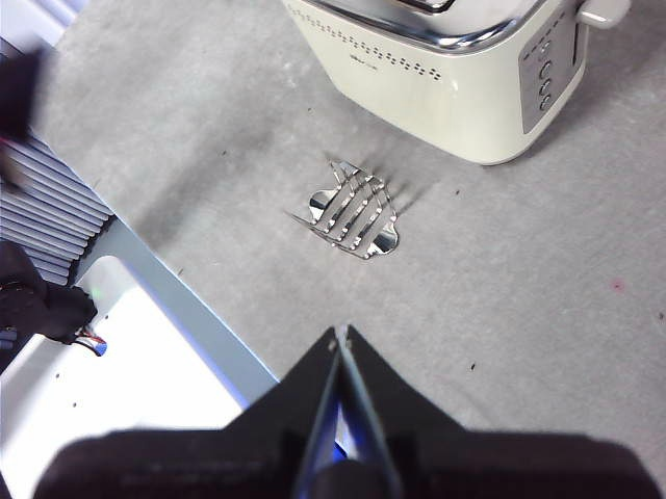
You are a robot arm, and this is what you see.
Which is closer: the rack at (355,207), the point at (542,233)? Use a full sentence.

Of the two, the rack at (355,207) and the point at (542,233), the one nearest the camera is the point at (542,233).

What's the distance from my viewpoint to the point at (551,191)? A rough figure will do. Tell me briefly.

The point at (551,191) sits 42 centimetres from the camera.

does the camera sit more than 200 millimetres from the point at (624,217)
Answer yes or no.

yes

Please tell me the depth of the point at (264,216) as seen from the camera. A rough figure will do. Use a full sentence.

The distance between the lens and the point at (264,216) is 53 centimetres.

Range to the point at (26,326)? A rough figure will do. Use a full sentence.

Measured from the camera, the point at (26,326) is 54 centimetres away.

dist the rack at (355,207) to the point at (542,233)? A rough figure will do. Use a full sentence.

From the rack at (355,207) to the point at (542,233) it is 18 centimetres.

